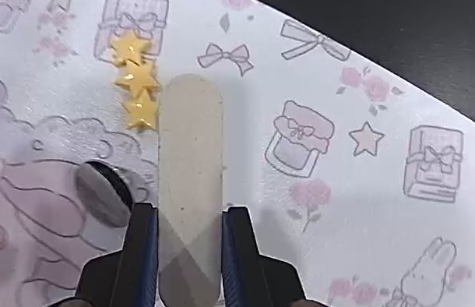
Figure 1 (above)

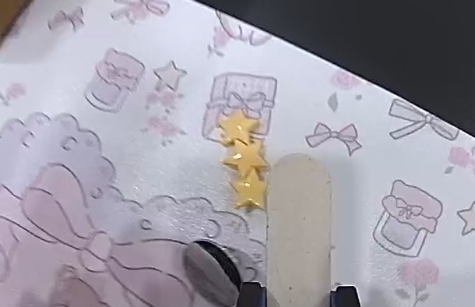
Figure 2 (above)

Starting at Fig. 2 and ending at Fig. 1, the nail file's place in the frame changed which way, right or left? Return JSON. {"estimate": "left"}
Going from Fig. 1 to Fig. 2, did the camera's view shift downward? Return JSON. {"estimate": "no"}
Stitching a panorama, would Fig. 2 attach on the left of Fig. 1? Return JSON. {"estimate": "yes"}
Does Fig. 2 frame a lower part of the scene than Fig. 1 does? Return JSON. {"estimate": "no"}
